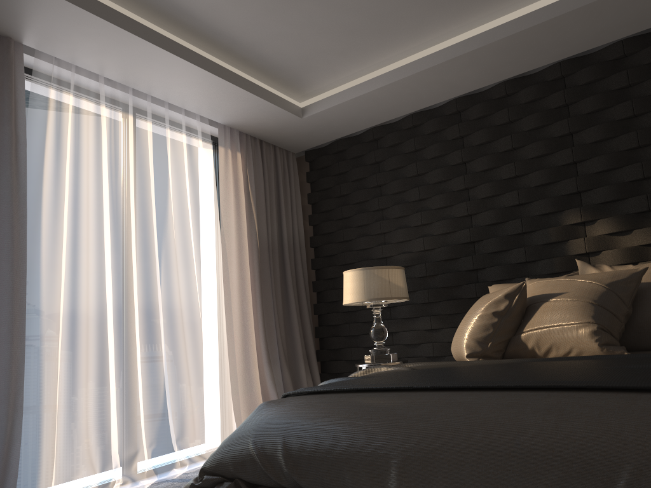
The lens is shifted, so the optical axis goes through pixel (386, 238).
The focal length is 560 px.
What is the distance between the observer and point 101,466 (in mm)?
3151

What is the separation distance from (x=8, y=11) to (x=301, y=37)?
1546mm

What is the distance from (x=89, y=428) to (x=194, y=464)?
0.84m

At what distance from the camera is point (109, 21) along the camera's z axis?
2909 millimetres

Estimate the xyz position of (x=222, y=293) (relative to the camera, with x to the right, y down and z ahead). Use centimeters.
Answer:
(-123, 41, 417)

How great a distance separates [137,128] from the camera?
3.70 m

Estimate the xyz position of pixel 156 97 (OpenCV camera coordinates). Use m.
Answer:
(-1.57, -0.96, 3.82)

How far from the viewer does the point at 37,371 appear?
2893 mm

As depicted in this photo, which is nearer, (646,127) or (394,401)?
(394,401)

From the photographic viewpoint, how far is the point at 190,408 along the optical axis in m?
3.72

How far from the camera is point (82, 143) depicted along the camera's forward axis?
130 inches

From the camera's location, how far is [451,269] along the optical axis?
4138 millimetres

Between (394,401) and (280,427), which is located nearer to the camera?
(394,401)

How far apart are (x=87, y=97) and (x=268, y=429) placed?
8.08ft

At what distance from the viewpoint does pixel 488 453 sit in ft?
4.89

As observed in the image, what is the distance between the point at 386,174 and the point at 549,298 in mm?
2210

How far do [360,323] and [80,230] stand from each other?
220cm

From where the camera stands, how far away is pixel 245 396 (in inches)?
163

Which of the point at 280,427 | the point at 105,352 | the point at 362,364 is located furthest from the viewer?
the point at 362,364

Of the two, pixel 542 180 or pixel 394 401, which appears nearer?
pixel 394 401

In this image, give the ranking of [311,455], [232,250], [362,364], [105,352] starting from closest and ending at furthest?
[311,455], [105,352], [362,364], [232,250]

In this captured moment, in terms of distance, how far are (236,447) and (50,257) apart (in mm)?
1722

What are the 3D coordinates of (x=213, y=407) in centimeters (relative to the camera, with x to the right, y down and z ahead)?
(-123, 120, 395)
